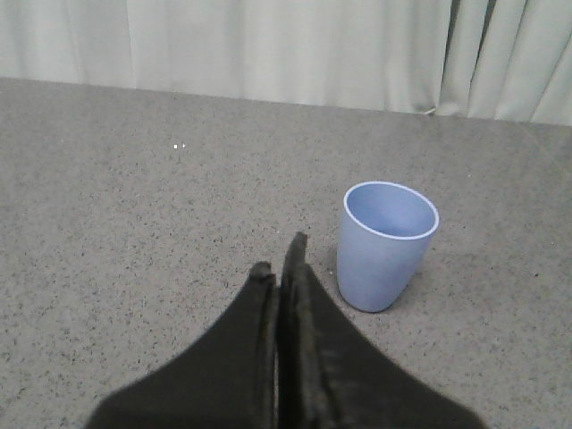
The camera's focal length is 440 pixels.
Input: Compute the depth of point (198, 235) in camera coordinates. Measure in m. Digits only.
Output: 0.474
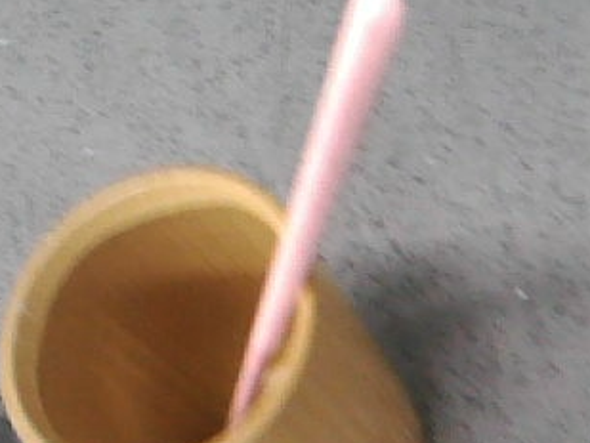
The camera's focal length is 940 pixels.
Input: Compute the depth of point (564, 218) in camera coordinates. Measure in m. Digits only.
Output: 0.348
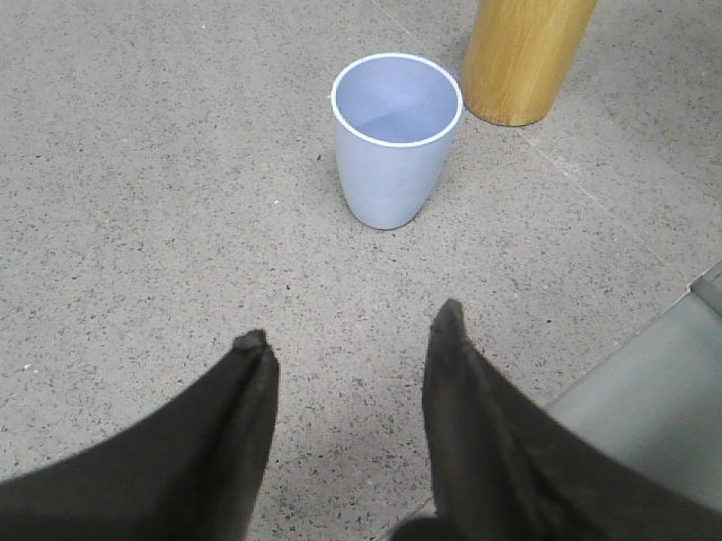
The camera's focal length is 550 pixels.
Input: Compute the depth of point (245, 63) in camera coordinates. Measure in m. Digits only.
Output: 0.499
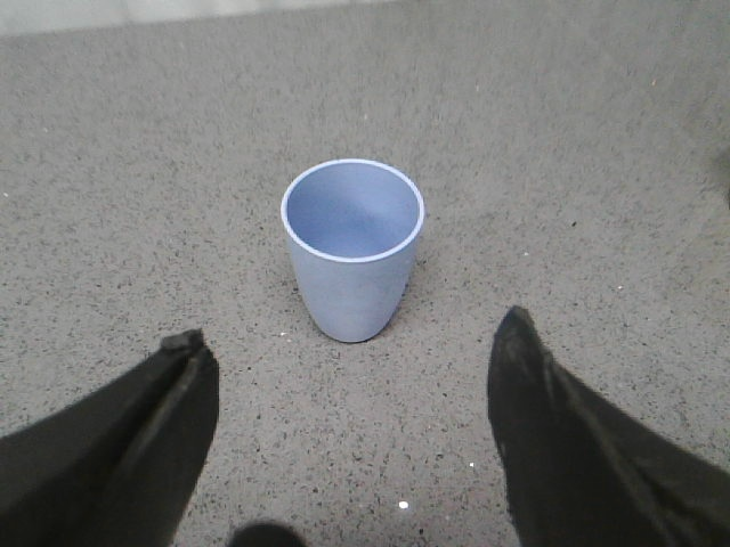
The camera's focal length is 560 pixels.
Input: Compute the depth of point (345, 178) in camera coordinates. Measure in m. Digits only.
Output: 0.338
